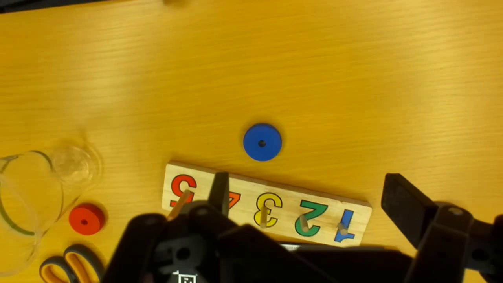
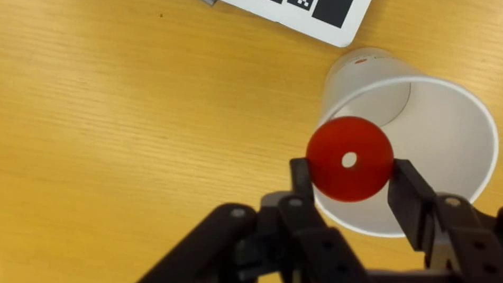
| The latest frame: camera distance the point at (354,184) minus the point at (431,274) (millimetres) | 68 |
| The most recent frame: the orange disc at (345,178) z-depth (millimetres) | 162 |
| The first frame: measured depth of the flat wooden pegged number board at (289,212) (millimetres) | 304 |
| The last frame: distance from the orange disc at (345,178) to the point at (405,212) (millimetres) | 27 |
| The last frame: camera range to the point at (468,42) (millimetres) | 253 |
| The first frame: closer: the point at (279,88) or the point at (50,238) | point at (279,88) |
